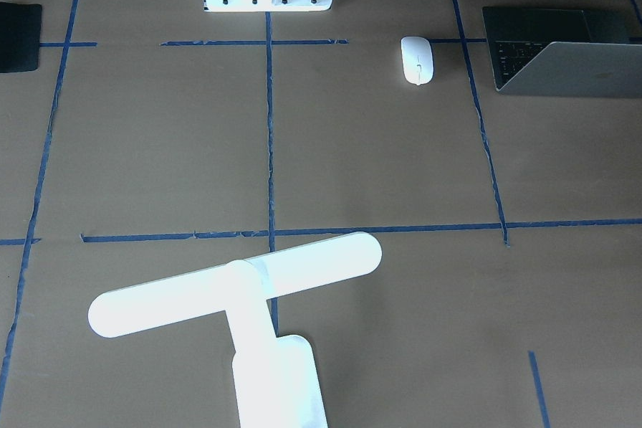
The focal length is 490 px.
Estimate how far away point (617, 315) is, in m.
0.808
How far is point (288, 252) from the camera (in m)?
0.471
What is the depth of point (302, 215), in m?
0.850
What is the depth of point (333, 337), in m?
0.776
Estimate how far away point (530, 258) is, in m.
0.840
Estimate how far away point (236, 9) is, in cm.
101.9
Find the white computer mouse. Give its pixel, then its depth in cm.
(416, 51), 97.5 cm
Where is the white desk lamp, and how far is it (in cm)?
(276, 381), 42.0 cm
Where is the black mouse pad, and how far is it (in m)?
(6, 36), 0.968 m
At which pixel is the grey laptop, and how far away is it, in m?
(547, 52), 0.789 m
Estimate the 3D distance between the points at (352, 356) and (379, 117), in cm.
43.1
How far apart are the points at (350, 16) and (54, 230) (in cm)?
69.7
